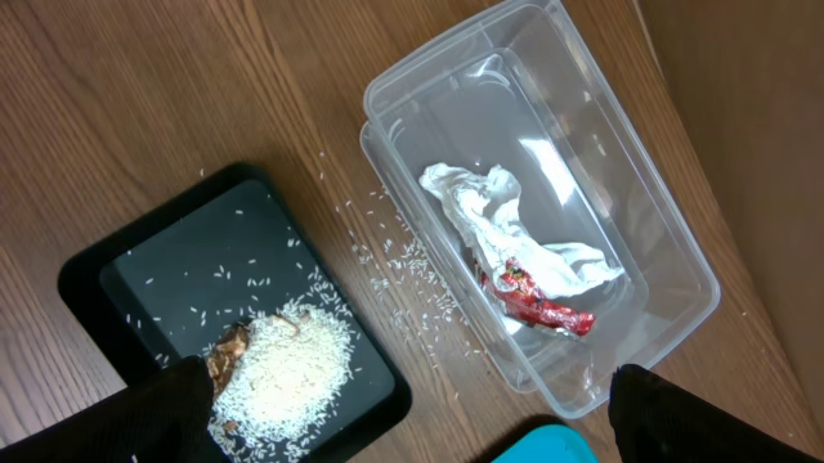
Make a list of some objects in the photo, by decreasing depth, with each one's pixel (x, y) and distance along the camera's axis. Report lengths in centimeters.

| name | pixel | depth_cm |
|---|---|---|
| clear plastic container | [514, 85] | 43.6 |
| red candy wrapper | [528, 304] | 40.5 |
| white rice pile | [294, 367] | 39.3 |
| crumpled white tissue | [484, 210] | 37.1 |
| black tray | [156, 292] | 37.1 |

